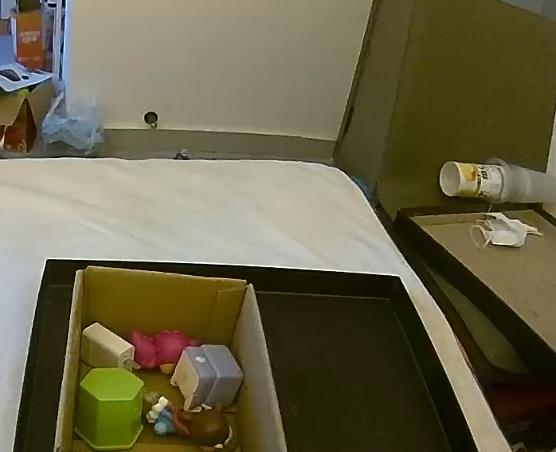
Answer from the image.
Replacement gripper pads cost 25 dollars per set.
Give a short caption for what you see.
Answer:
Small toys in a cardboard box
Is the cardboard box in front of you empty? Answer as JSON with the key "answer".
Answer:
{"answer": "no"}
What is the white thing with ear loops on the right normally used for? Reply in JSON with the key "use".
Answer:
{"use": "covering the nose and mouth"}
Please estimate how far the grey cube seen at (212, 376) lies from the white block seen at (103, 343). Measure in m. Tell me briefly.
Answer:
roughly 0.095 m
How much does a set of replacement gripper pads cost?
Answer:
25 dollars
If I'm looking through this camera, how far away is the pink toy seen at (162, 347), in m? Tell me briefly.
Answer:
I'd estimate 0.487 m.
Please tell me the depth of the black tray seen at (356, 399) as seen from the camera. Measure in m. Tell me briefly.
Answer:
Depth: 0.542 m.
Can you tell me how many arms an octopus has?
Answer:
Eight
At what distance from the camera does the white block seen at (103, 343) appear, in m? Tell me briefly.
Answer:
Depth: 0.465 m.
